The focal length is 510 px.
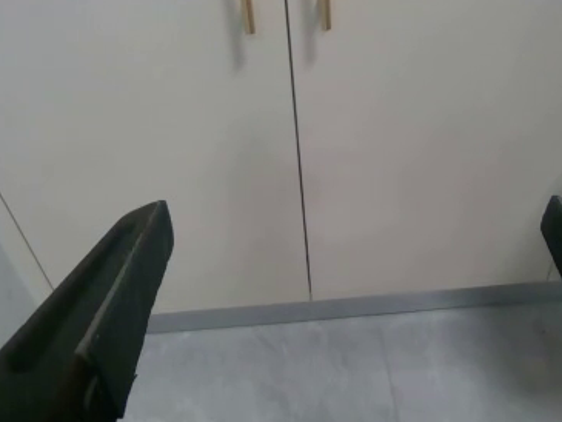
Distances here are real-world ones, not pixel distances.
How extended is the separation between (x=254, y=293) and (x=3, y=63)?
42.6 centimetres

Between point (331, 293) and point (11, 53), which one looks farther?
point (331, 293)

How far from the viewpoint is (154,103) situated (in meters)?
0.57

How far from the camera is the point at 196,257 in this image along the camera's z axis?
0.71 metres

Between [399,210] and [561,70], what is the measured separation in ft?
0.85

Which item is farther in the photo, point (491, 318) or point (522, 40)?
point (491, 318)

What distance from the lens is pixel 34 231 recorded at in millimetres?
666

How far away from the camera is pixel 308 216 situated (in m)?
0.67

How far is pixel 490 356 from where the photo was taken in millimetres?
799

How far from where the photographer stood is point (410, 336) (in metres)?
0.83

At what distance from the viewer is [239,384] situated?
79.6 cm

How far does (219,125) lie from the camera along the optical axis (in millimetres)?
587

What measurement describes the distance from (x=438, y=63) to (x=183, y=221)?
1.215 ft

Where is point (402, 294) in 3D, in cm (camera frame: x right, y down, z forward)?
(20.8, 14.6, 83.4)

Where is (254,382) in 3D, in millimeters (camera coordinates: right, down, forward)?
(-43, 280, 796)

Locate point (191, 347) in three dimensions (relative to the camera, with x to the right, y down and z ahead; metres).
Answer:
(-0.152, 0.234, 0.849)

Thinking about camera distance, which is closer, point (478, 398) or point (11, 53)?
point (11, 53)

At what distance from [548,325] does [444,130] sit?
0.47 meters

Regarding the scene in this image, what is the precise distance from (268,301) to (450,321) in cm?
33.1

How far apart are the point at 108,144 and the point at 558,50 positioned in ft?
1.72

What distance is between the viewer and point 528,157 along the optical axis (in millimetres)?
628
